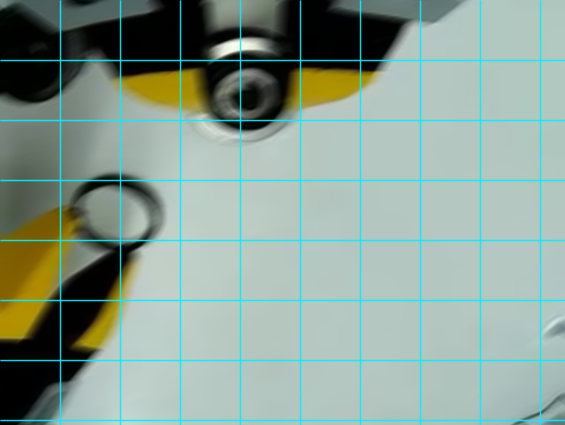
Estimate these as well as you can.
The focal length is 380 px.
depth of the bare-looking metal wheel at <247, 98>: 13.4 cm
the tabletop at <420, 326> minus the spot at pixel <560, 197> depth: 6.8 cm
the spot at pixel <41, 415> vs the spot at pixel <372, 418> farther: The spot at pixel <372, 418>
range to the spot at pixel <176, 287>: 20.9 cm
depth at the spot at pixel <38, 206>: 16.1 cm
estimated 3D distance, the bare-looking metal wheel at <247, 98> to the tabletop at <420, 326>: 22.6 cm
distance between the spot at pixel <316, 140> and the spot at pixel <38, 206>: 13.9 cm
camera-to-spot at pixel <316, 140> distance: 16.6 cm
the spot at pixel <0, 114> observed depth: 12.8 cm
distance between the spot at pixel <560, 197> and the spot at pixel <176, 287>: 25.9 cm
